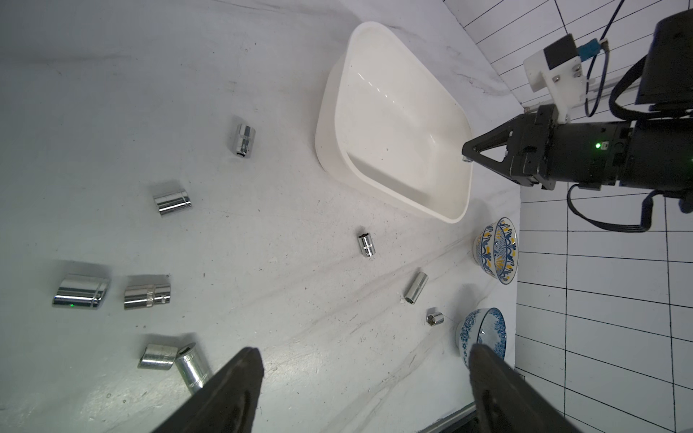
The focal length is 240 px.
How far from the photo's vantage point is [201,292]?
8.18 inches

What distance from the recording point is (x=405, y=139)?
0.379 metres

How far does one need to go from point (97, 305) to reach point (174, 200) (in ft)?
0.255

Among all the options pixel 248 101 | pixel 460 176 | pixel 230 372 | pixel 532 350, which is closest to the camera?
pixel 230 372

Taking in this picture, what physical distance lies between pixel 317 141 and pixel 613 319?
2.422 feet

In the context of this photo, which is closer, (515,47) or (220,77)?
(220,77)

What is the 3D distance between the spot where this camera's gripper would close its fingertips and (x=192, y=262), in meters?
0.175

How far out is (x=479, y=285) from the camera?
1.776 feet

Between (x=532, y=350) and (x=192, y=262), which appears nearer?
(x=192, y=262)

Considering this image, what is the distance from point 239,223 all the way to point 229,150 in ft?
0.211

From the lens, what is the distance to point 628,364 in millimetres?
515

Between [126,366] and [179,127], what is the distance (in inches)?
6.87

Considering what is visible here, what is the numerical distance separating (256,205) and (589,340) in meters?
0.774

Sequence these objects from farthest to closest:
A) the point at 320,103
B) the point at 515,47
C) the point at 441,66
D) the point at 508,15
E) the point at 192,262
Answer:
1. the point at 515,47
2. the point at 508,15
3. the point at 441,66
4. the point at 320,103
5. the point at 192,262

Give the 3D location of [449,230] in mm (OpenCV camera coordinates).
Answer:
(181, 27, 465)

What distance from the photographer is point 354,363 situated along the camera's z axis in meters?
0.314

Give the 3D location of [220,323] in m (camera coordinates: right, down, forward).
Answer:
(-0.120, 0.090, 0.217)

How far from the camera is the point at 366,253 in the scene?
324mm

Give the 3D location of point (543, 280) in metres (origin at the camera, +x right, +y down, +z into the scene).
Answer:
(0.501, 0.161, 0.645)

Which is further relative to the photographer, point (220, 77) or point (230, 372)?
point (220, 77)

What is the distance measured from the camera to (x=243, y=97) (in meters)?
0.232

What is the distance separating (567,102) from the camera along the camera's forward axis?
249mm

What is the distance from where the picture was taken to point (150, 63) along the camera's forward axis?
0.189m

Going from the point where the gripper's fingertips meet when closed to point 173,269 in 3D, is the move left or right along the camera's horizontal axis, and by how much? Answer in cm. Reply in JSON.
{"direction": "left", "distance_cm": 14.7}

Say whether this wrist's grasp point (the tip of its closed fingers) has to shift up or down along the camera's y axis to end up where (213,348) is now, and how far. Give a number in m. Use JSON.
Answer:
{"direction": "down", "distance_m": 0.058}

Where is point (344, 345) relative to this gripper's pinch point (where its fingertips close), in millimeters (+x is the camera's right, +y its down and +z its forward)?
(-13, 101, 209)

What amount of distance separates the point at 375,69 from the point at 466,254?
0.376 metres
